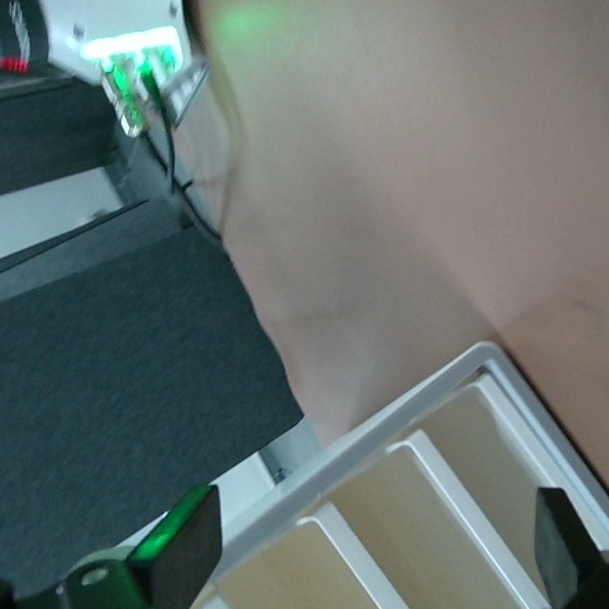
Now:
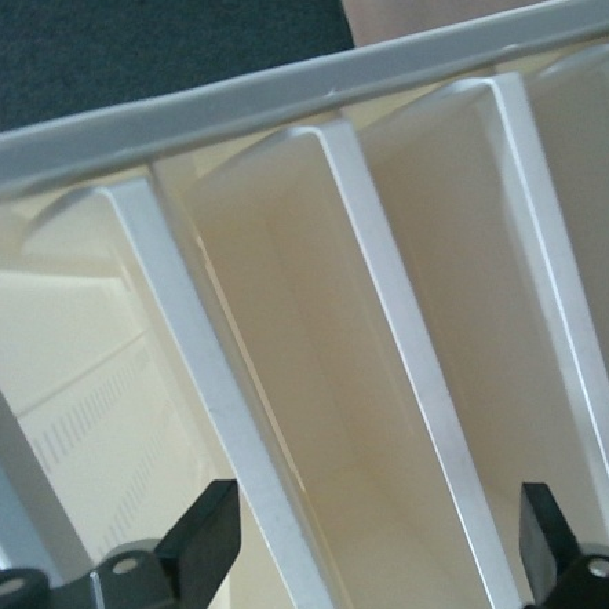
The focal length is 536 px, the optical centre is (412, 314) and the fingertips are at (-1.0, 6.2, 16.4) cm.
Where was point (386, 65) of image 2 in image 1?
[344, 464]
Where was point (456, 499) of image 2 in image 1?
out of view
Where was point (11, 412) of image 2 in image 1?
out of view
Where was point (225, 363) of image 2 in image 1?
out of view
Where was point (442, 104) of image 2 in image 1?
[382, 462]
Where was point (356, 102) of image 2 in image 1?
[332, 490]
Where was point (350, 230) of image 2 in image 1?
[353, 577]
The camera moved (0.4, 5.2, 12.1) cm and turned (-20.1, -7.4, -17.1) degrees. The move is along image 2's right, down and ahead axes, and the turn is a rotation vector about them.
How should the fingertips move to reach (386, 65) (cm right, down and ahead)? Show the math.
Same point in image 1: (344, 464)
Lens distortion: small
Without the rotation = (344, 464) rotated by (20.1, 7.4, 17.1) degrees = (402, 259)
Shift in y = 259 - 65 = 194 px
Pixels from centre = 259 - 314 = -55 px
Depth = (focal length * move down - pixels from centre * move ahead) / shift = (536 * 5.2 - (-55) * 12.1) / 194 = (2787.2 - (-665.5)) / 194 = 3452.7 / 194 = 17.8 cm
Right of the camera = (x - centre x) * depth / focal length = (386 - 412) * 17.8 / 536 = -0.9 cm
Down from the camera = (y - centre y) * depth / focal length = (65 - 314) * 17.8 / 536 = -8.3 cm
Offset = (right, down, depth) - fingertips = (-0.9, -8.3, 17.8) - (-1.0, 6.2, 16.4) = (0.1, -14.5, 1.4) cm
Between the fingers? no
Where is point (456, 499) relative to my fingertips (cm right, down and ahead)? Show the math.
Same point in image 1: out of view, so can't triangulate
Depth by eye ~ 19.9 cm
Right of the camera = (x - centre x) * depth / focal length = (456 - 412) * 19.9 / 536 = 1.6 cm
Down from the camera = (y - centre y) * depth / focal length = (499 - 314) * 19.9 / 536 = 6.9 cm
Offset = (right, down, depth) - fingertips = (1.6, 6.9, 19.9) - (-1.0, 6.2, 16.4) = (2.6, 0.7, 3.5) cm
Between the fingers? no
